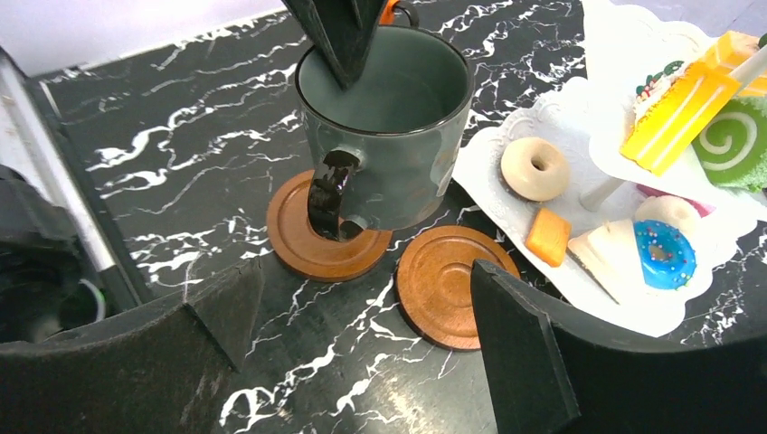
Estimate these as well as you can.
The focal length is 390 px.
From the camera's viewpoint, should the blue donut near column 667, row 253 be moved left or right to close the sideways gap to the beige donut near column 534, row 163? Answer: Left.
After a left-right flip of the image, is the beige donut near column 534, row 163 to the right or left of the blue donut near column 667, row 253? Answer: Right.
